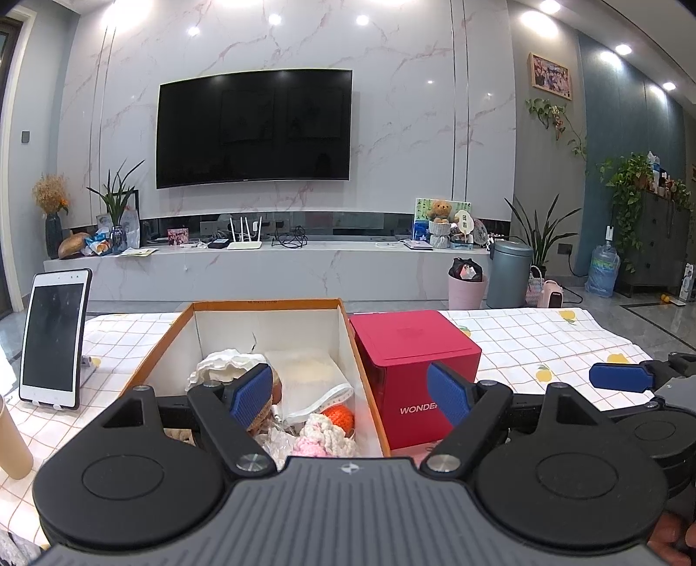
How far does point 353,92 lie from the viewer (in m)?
1.671

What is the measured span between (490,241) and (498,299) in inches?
15.69

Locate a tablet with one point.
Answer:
(54,337)

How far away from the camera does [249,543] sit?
0.039 m

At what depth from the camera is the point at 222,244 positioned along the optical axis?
1753 mm

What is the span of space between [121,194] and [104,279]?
0.543m

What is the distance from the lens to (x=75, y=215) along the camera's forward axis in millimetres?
1664

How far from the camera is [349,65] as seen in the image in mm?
1611

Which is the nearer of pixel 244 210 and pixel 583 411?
pixel 583 411

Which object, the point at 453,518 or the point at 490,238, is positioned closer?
the point at 453,518

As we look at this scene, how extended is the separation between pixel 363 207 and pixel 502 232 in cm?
99.0

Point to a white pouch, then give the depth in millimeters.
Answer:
[304, 374], 403 millimeters

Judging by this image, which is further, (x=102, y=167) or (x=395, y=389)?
(x=102, y=167)

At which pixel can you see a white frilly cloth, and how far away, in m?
(222,365), 0.332 m

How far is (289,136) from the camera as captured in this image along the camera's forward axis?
1649 millimetres

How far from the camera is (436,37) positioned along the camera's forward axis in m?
1.575

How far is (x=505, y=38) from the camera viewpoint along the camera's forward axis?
158.5 cm

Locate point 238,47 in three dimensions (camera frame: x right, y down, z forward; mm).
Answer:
(-686, -1484, 1483)

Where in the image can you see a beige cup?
[13,443]

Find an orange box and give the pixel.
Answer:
(153, 360)

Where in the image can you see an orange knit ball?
(339, 415)

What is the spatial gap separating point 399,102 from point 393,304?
121.6 centimetres

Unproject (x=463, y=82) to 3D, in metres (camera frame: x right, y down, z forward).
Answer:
(0.736, -1.349, 1.696)
